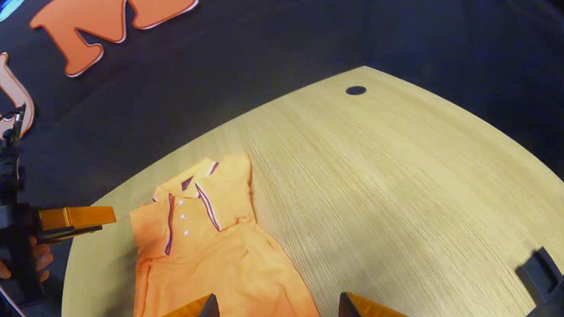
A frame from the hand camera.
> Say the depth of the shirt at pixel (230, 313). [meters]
0.236 m.
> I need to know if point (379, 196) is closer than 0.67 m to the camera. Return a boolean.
True
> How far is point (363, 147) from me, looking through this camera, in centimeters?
40.7 cm.
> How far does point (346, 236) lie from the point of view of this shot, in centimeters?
28.5 cm.
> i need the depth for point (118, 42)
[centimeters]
40.8 cm.
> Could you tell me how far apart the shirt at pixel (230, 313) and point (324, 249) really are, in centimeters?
14.9 cm.
